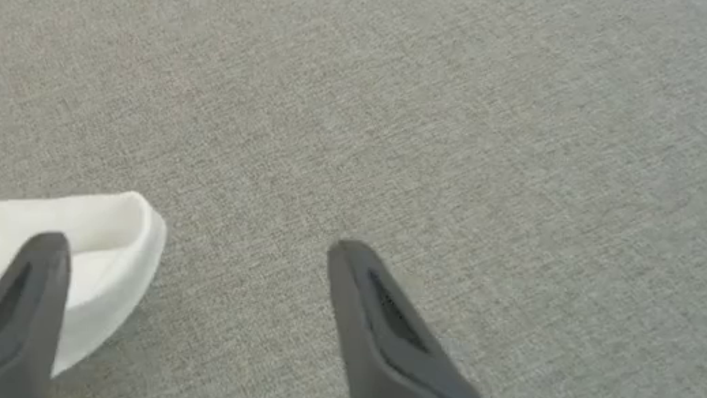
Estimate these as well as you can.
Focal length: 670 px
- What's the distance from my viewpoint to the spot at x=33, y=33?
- Around 27.1 cm.
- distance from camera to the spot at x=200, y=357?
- Around 17.6 cm.
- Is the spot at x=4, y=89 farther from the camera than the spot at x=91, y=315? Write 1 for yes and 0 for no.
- 1
